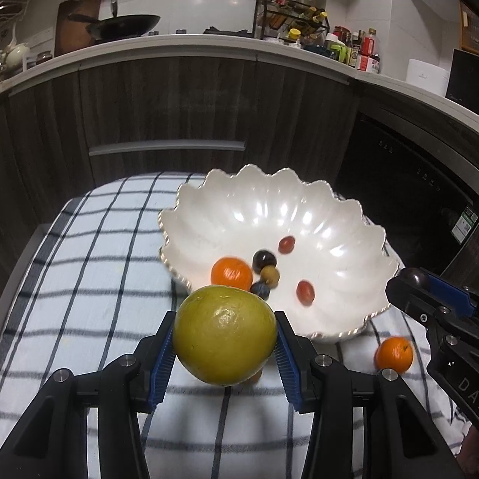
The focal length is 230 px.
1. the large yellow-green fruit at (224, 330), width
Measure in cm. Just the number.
4.3
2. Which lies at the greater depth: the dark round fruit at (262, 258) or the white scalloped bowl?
white scalloped bowl
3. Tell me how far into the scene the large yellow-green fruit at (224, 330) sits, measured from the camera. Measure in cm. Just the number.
8.3
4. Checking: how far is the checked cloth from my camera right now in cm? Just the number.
24.0
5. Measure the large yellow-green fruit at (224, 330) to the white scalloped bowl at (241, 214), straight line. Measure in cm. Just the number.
27.5
